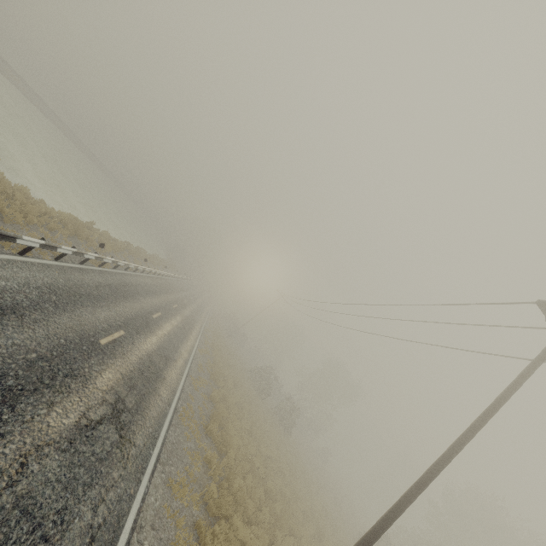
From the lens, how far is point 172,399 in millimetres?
11398

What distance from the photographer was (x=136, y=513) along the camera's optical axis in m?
5.97

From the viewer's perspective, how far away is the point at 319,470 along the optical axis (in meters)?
32.5

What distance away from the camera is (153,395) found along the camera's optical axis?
10.1m

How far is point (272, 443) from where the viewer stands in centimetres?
2191

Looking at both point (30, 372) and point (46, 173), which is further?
point (46, 173)

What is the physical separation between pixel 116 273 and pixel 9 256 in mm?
8274

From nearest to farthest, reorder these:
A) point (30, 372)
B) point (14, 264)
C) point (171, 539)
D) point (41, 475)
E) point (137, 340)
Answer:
point (41, 475) → point (30, 372) → point (171, 539) → point (14, 264) → point (137, 340)

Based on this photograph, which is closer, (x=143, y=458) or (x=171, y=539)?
(x=171, y=539)

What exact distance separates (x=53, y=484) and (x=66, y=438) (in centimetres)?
94

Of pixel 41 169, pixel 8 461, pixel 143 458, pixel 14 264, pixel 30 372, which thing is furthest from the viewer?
pixel 41 169

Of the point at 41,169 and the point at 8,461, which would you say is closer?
the point at 8,461

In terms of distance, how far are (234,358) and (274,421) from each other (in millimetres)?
9096

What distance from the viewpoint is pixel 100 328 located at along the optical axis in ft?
32.2

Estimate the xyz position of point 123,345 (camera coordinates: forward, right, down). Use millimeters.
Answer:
(10539, -5780, 2783)

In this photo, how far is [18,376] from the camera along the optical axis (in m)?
5.54

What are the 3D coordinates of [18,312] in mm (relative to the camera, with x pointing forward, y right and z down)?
(6812, -6355, 990)

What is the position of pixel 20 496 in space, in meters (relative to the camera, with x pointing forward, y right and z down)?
(4.18, -3.86, 3.42)

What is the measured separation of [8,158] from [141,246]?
21665 millimetres

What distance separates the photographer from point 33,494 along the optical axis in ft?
14.3
